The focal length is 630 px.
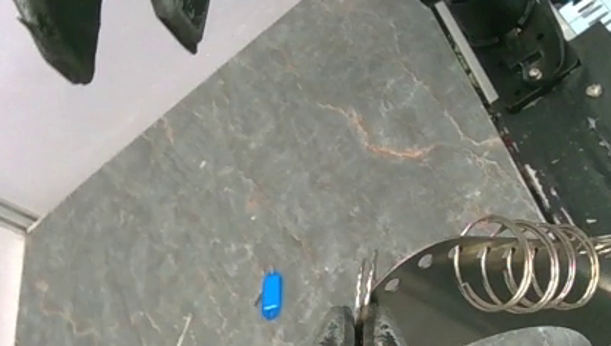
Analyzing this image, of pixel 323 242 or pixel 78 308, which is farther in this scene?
pixel 78 308

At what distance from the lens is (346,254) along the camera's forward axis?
1.873 ft

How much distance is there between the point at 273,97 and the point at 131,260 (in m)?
0.27

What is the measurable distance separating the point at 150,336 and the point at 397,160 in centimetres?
33.8

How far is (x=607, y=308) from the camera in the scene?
0.571 feet

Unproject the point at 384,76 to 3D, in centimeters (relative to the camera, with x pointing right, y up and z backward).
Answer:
(8.2, 9.7, -65.7)

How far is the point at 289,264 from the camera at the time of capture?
24.18 inches

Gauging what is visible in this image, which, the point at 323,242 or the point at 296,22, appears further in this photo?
the point at 296,22

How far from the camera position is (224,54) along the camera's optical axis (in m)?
0.91

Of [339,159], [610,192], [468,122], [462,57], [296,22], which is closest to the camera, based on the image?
[610,192]

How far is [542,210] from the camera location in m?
0.47

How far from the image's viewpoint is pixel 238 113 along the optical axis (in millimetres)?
798

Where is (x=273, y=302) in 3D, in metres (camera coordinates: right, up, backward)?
(-0.030, -0.123, -0.598)

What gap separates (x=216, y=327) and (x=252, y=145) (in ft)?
0.72

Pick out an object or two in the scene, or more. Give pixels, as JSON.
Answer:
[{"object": "keyring", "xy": [513, 269]}]

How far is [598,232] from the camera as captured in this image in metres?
0.43

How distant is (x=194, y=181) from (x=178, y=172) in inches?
1.70

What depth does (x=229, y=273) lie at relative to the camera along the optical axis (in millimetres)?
664
